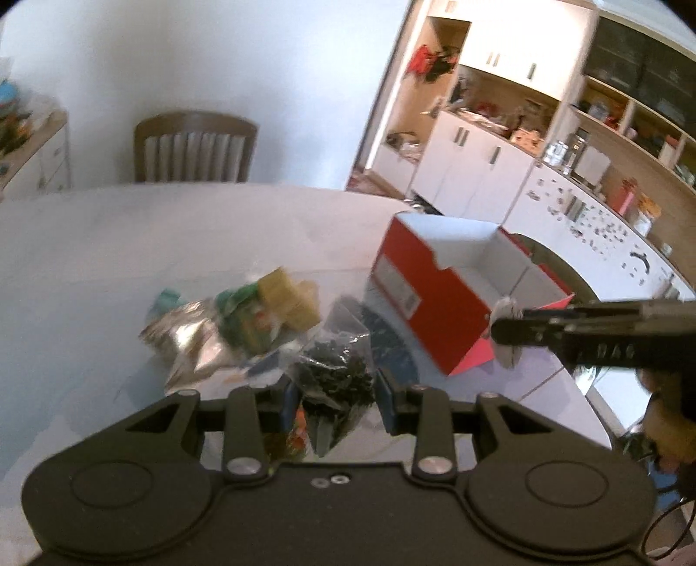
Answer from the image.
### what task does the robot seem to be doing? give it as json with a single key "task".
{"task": "picking up packaged items from a table, perhaps to put them in a box"}

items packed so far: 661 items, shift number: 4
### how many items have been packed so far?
661 items

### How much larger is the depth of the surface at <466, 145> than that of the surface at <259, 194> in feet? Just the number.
5.2

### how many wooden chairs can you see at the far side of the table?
there's one wooden chair.

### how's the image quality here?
a bit soft and hazy, with bright, washed-out areas

